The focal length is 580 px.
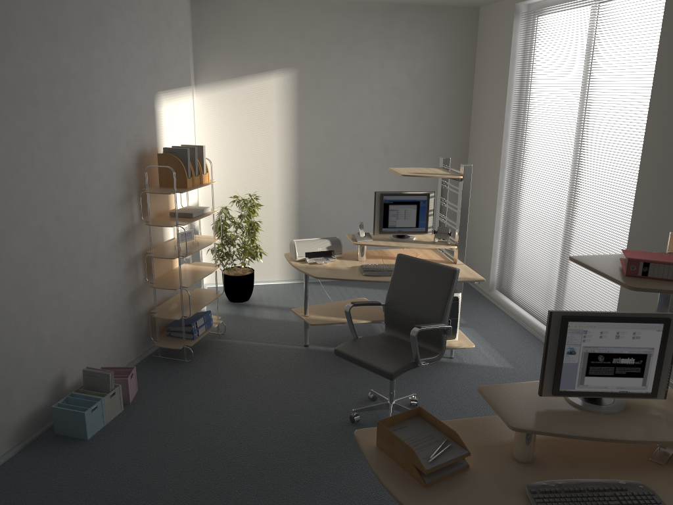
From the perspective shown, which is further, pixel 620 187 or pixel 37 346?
pixel 620 187

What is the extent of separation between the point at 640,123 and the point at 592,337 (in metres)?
2.33

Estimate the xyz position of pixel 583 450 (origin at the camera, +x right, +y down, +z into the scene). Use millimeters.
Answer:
(1015, 813, 2390)

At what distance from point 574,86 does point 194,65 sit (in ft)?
11.7

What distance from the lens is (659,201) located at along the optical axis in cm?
376

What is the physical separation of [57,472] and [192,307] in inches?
67.8

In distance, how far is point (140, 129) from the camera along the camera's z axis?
4.46 meters

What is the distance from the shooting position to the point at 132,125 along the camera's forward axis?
4363mm

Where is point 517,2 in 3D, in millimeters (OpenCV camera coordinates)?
(1688, -2326, 5435)

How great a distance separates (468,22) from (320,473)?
4945 mm

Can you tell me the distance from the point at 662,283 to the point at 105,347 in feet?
12.0

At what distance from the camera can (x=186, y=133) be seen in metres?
5.13

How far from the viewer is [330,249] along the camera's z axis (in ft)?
16.3

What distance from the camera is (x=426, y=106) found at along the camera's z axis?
6393 millimetres

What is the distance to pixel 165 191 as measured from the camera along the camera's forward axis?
438 cm

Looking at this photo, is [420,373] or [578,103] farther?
[578,103]

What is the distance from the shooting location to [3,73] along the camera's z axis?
3.21 m

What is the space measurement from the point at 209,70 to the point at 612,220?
3992 millimetres

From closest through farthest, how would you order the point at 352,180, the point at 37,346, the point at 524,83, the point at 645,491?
the point at 645,491, the point at 37,346, the point at 524,83, the point at 352,180

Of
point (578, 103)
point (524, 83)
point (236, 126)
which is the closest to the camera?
point (578, 103)

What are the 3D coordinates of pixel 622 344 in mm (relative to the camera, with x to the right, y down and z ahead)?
(1142, 368, 2326)

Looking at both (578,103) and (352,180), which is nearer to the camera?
(578,103)

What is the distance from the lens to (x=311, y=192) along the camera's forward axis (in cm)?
641
